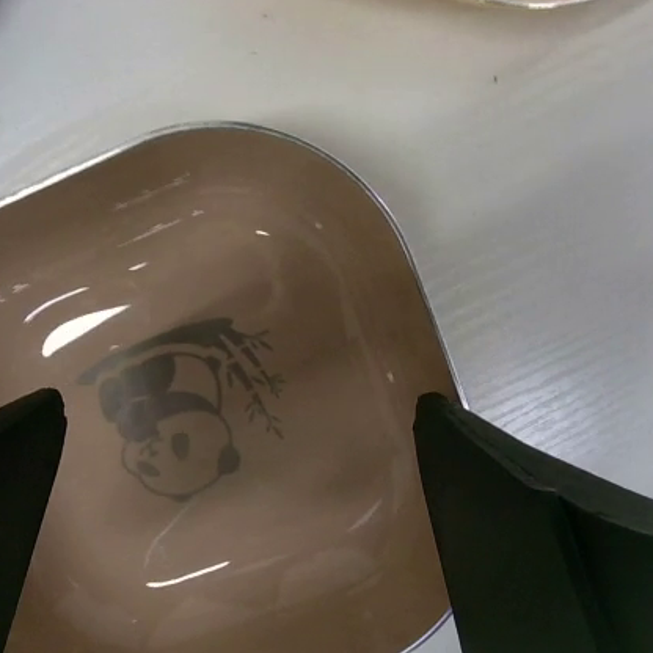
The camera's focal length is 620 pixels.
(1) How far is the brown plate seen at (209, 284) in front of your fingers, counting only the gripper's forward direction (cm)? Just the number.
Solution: 4.4
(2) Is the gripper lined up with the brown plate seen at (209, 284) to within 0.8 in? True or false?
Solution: true
